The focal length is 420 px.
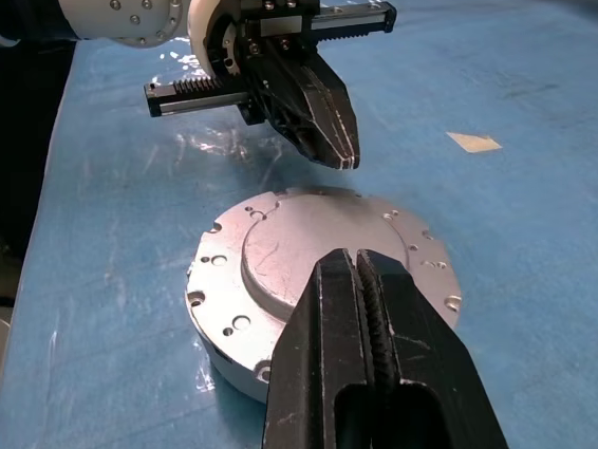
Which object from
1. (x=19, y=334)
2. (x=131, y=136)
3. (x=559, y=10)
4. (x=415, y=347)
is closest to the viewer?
(x=415, y=347)

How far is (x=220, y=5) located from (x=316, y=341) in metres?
0.174

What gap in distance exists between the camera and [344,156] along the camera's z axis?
14.9cm

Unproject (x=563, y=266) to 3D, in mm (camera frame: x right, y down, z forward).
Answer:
(126, 20, 196)

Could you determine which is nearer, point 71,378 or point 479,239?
point 71,378

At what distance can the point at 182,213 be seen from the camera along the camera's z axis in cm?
23.9

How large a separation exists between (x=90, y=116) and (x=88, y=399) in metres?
0.248

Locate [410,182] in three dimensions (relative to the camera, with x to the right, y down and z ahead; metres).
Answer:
(0.067, -0.025, 0.249)

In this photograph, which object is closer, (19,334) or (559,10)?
(19,334)

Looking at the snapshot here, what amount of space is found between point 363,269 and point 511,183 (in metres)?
0.197

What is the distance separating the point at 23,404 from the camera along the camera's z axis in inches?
6.42

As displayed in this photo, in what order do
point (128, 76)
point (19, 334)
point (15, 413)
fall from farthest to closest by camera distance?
1. point (128, 76)
2. point (19, 334)
3. point (15, 413)

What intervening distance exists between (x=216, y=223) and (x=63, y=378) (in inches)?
3.59

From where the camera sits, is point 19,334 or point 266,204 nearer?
point 266,204

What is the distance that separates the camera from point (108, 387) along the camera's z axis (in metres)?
0.166

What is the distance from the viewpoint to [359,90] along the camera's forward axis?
34.2cm

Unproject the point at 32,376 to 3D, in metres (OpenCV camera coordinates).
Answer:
(-0.109, 0.062, 0.171)

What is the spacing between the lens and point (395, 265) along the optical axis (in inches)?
3.28

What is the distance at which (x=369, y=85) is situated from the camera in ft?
1.146

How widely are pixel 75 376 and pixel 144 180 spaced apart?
0.131 metres

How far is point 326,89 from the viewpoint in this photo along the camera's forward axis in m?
0.164

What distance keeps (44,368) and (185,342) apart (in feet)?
0.190

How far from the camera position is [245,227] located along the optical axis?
15.5 cm
